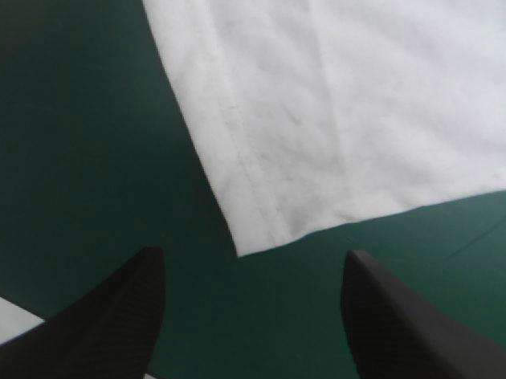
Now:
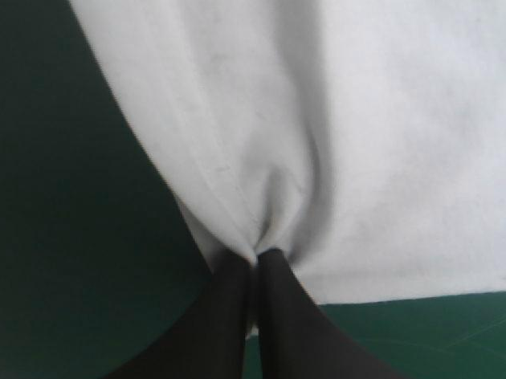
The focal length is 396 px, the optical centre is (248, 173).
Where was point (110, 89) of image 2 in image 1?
[162, 67]
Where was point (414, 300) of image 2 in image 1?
[396, 223]
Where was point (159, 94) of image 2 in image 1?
[194, 68]
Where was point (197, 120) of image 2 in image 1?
[221, 85]
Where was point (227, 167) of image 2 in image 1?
[243, 119]
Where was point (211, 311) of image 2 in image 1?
on the gripper
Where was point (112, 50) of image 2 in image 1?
[164, 40]
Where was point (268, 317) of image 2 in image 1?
on the gripper
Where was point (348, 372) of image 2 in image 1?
on the gripper
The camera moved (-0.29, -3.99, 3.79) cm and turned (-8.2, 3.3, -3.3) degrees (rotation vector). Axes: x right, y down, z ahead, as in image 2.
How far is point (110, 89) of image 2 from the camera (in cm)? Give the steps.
Same point in image 1: (162, 67)
Lens distortion: small
With the camera's turn undone = (162, 67) rotated by (8.2, -3.3, 3.3) degrees = (141, -5)
Disparity in y = -5 - 89 = -94 px
Pixels from centre = -5 - 173 = -178 px
Depth = (focal length · move down - pixels from centre · move ahead) / disparity = (396 · (-3.99) - (-178) · 3.79) / (-94) = (-1580.04 - (-674.62)) / (-94) = -905.42 / (-94) = 9.6 cm
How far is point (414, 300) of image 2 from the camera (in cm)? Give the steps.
Same point in image 1: (396, 223)
Lens distortion: small
With the camera's turn undone = (396, 223) rotated by (8.2, -3.3, 3.3) degrees = (368, 173)
Disparity in y = 173 - 300 = -127 px
Pixels from centre = 173 - 173 = 0 px
Depth = (focal length · move down - pixels from centre · move ahead) / disparity = (396 · (-3.99) - 0 · 3.79) / (-127) = (-1580.04 - 0) / (-127) = -1580.04 / (-127) = 12.4 cm
